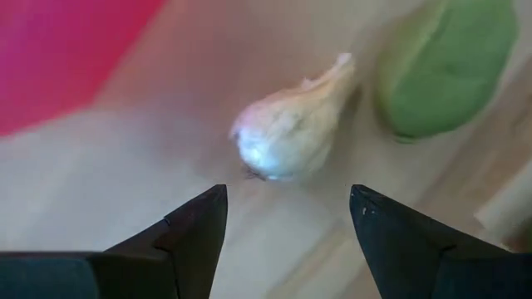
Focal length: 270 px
> If the photo were rotated 180 degrees, would the green fruit at (444, 57) be to the left or right of the white garlic bulb?
Left.
> To slide the white garlic bulb horizontally in the image until it touches the green fruit at (444, 57), which way does the white garlic bulb move, right or left?
Right.
